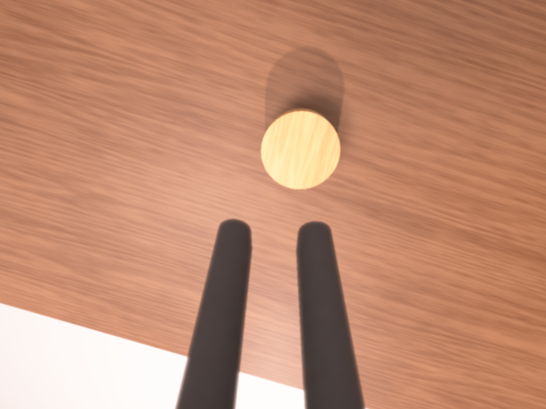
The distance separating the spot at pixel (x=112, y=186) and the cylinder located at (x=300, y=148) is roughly 17 cm.
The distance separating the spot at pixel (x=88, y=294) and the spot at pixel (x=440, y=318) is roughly 38 cm.
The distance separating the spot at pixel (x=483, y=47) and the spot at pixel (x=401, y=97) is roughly 6 cm.
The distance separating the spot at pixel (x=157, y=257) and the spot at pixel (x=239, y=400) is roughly 147 cm.
